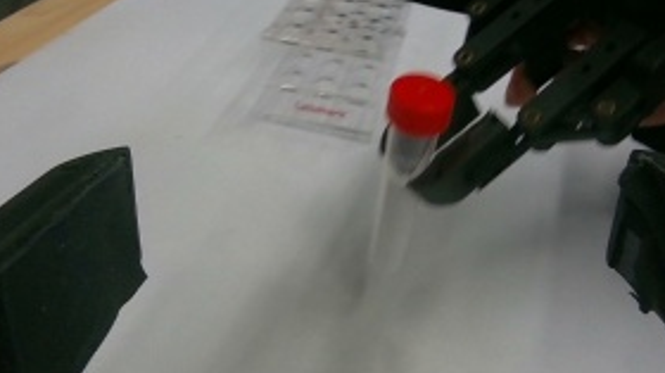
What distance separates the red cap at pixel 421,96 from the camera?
about 16.6 cm
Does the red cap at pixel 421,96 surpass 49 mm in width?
no
